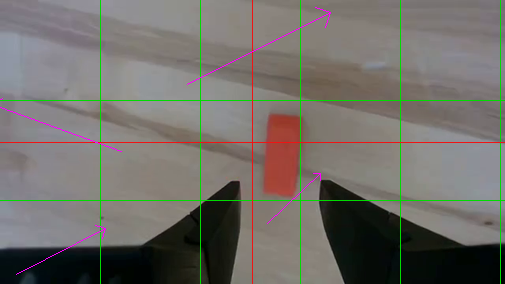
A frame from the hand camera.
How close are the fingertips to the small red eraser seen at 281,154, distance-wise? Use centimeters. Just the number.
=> 4.9
